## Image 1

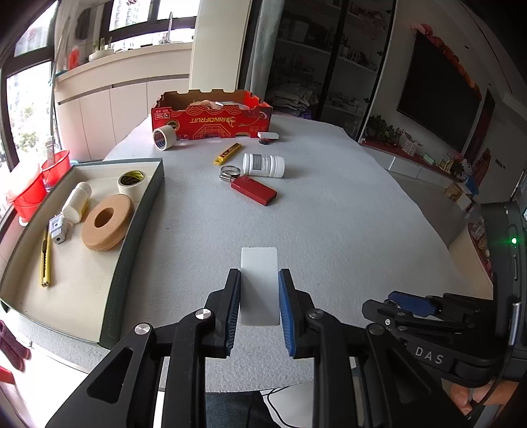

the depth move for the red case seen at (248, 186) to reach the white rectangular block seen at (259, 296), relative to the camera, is closer
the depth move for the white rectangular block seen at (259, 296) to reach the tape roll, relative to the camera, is farther
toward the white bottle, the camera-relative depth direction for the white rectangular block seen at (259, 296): farther
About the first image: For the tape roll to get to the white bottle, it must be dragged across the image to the right.
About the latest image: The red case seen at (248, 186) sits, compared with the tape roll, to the right in the photo.
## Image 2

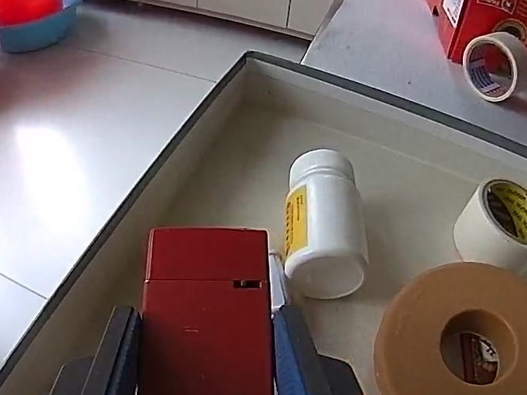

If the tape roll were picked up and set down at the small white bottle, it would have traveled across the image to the left.
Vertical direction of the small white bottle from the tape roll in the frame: up
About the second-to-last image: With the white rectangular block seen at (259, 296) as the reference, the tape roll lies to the left in the picture.
